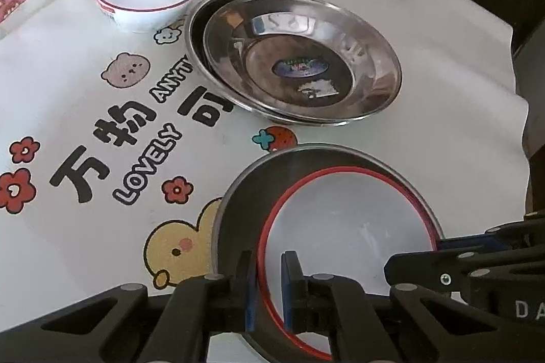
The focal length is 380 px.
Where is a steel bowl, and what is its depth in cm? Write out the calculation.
Location: (302, 58)
Edges: (204, 30), (400, 87)
Span in the image = √((400 − 204)² + (87 − 30)²) = 204 px
True span ≈ 15.6 cm
Distance = focal length × true span ÷ span in the image = 380 × 15.6 ÷ 204 = 29.1 cm
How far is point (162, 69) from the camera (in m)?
0.28
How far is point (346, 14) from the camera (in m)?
0.32
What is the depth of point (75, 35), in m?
0.28
